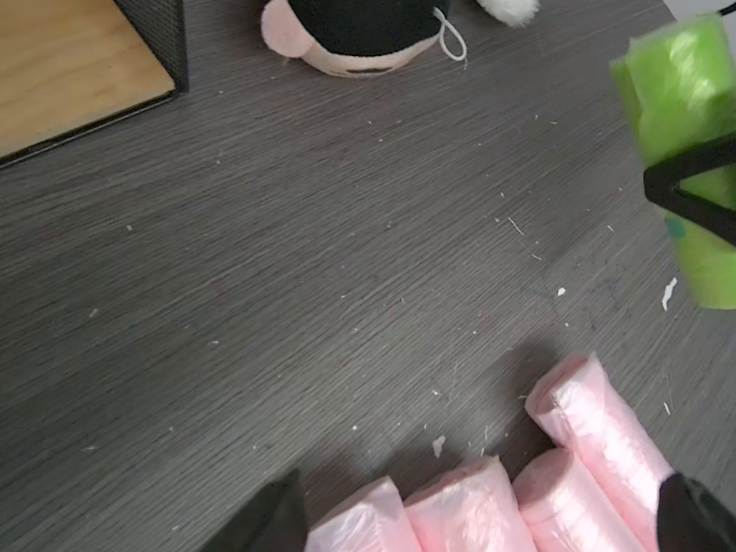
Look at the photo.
The range from the camera to the roll located at (x=681, y=86) is 18.7 cm.
In the real scene, pixel (x=727, y=356) and pixel (x=463, y=227) are separated by 25.6 cm, point to point.
The segment joining pixel (x=240, y=463) and the roll located at (x=681, y=86) has a length of 26.5 cm.
